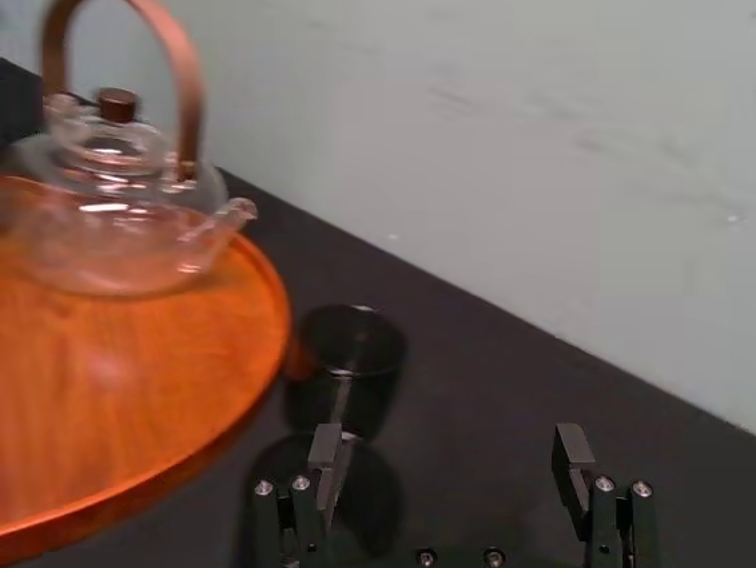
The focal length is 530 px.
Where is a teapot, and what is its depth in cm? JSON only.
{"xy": [114, 214], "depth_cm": 32.6}
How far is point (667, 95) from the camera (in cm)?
39.8
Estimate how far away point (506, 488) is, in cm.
31.4
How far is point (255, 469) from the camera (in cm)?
27.6
